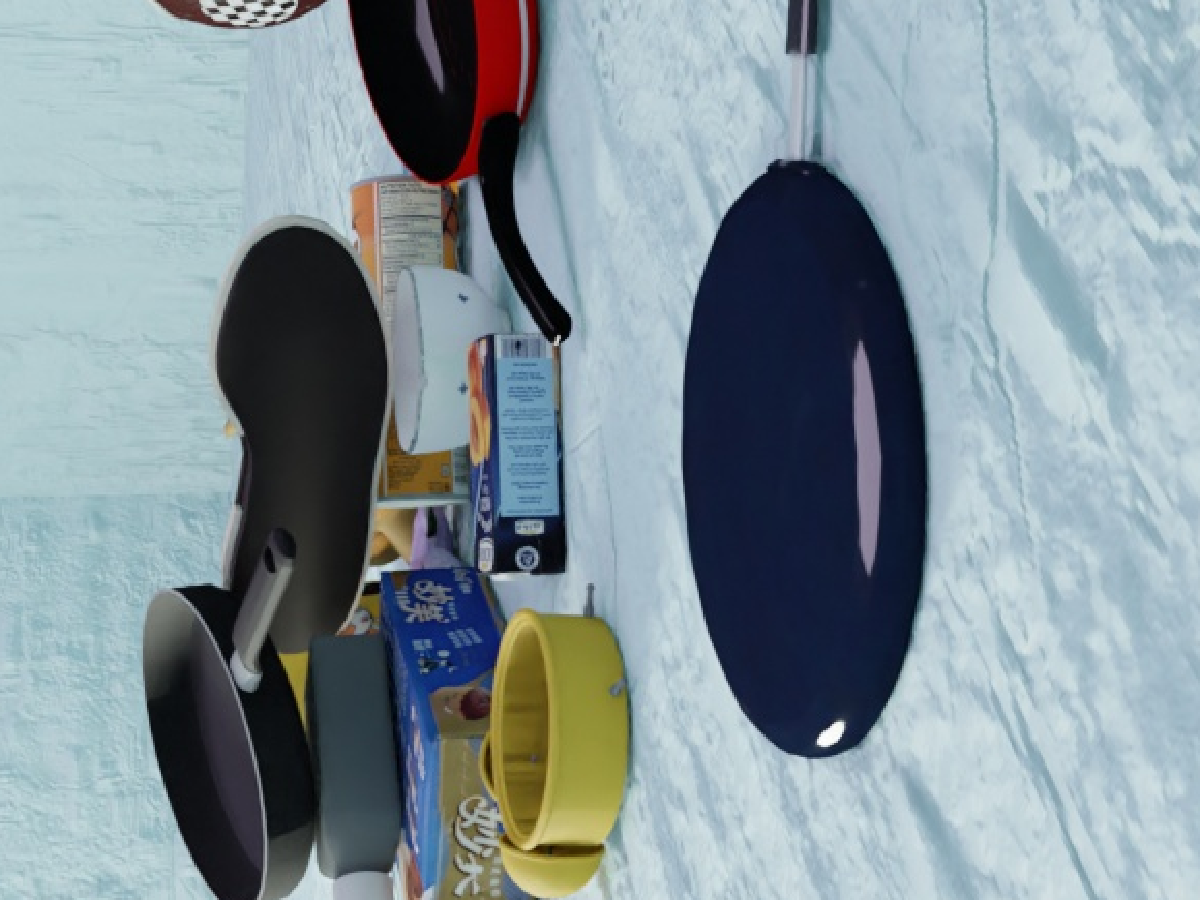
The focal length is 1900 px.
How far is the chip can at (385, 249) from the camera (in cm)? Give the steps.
Edges: (402, 175), (434, 502)
Actual span across the view ~ 22.0 cm
Span in the image = sqrt((434 - 402)**2 + (502 - 175)**2) = 329 px
Depth = focal length * actual span / span in the image = 1900 * 22.0 / 329 = 127.1 cm
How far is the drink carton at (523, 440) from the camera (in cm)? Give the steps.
Edges: (517, 333), (517, 574)
Actual span across the view ~ 13.0 cm
Span in the image = 574 - 333 = 241 px
Depth = focal length * actual span / span in the image = 1900 * 13.0 / 241 = 102.5 cm
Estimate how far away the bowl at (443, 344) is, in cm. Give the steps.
Edges: (456, 270), (426, 454)
Actual span across the view ~ 11.1 cm
Span in the image = sqrt((456 - 426)**2 + (454 - 270)**2) = 186 px
Depth = focal length * actual span / span in the image = 1900 * 11.1 / 186 = 113.4 cm
